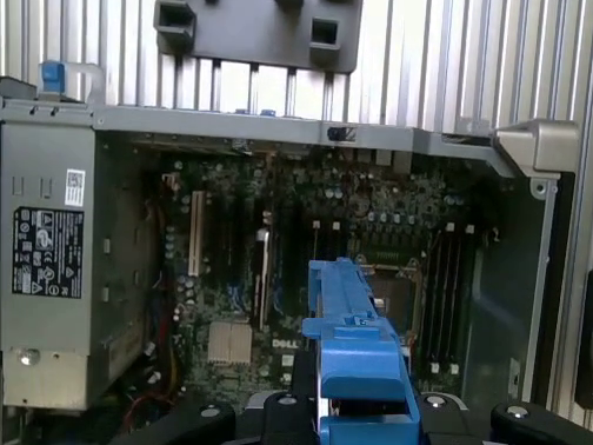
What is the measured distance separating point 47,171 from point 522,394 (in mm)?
390

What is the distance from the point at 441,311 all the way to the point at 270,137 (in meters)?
0.283

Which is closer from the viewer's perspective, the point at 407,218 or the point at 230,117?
the point at 230,117

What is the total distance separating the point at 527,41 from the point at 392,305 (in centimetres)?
31.2

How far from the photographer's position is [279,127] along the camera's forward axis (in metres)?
0.325

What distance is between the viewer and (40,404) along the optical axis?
35.2 centimetres

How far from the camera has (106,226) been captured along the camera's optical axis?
1.191 ft

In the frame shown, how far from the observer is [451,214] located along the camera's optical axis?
48.0 centimetres

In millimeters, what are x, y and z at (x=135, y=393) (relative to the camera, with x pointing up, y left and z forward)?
(-166, 155, 450)

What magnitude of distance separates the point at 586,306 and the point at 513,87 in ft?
0.841

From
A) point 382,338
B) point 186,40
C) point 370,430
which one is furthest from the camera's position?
point 186,40

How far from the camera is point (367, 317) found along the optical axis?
153 millimetres

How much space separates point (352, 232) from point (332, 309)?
1.059 feet

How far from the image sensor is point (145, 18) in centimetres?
48.4

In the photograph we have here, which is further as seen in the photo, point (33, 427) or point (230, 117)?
point (33, 427)

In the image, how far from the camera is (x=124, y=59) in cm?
48.7

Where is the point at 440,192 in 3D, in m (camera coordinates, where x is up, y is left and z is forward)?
(0.031, -0.149, 0.479)

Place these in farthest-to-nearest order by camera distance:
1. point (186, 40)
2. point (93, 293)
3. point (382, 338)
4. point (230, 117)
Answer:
1. point (186, 40)
2. point (93, 293)
3. point (230, 117)
4. point (382, 338)

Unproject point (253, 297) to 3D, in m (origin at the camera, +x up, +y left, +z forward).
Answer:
(-0.078, 0.044, 0.487)

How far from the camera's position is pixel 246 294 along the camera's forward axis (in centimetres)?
49.1

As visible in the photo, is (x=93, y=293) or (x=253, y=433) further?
(x=93, y=293)

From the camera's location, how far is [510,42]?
1.582 ft
